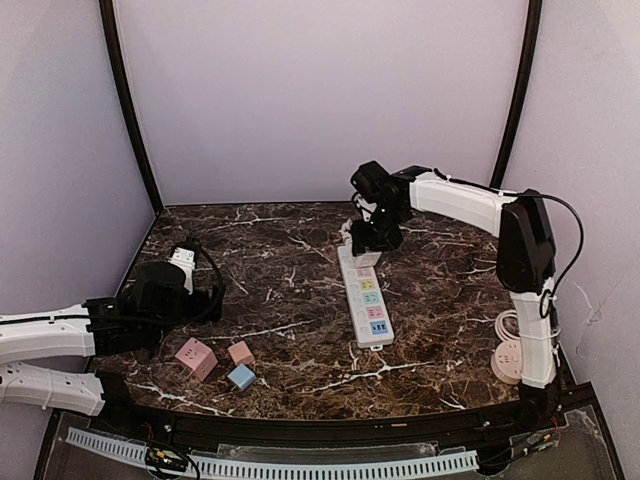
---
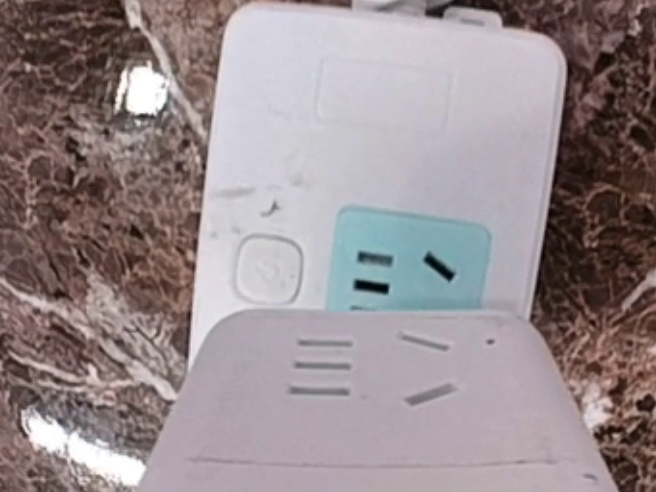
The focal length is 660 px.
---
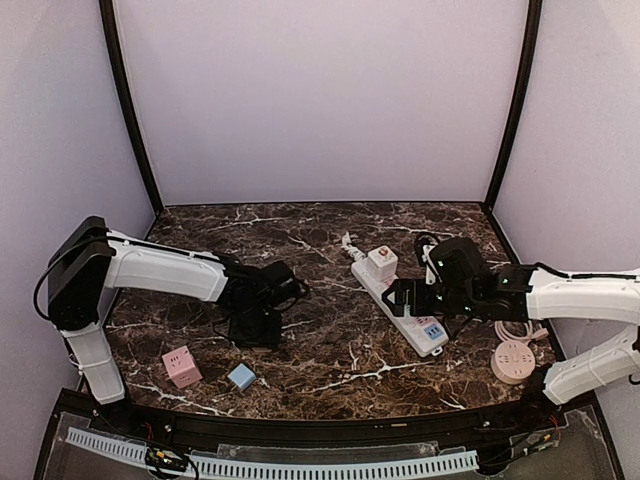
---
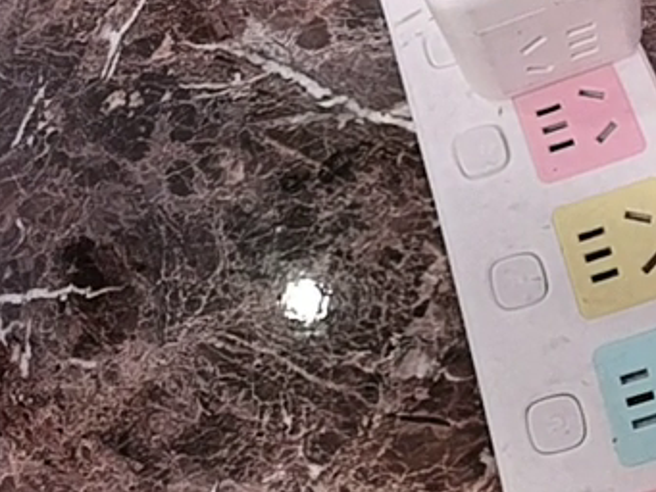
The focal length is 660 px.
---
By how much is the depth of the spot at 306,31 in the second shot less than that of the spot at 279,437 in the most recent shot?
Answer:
8.9 cm
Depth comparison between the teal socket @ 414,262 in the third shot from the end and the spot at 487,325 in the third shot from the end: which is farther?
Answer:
the teal socket @ 414,262 in the third shot from the end
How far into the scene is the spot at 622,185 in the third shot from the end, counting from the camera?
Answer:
16.2 cm
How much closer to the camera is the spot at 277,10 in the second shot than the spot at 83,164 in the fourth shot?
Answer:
17.1 cm
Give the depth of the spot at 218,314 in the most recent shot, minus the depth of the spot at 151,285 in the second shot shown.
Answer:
6.6 cm
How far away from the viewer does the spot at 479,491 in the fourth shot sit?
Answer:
19.7 cm
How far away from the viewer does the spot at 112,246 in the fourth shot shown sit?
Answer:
28.9 cm
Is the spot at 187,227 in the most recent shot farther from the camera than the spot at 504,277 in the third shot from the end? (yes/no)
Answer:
yes
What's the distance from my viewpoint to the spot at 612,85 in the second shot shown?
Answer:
15.9 cm
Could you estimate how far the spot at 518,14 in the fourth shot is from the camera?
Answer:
15.2 cm
